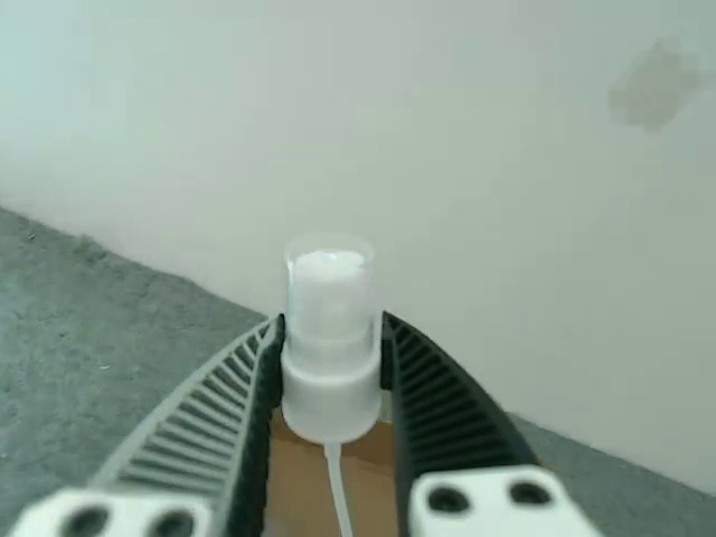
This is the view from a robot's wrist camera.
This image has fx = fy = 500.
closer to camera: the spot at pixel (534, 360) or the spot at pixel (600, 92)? The spot at pixel (600, 92).
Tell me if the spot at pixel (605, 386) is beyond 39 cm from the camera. Yes.
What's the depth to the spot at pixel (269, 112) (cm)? ~51.8 cm.
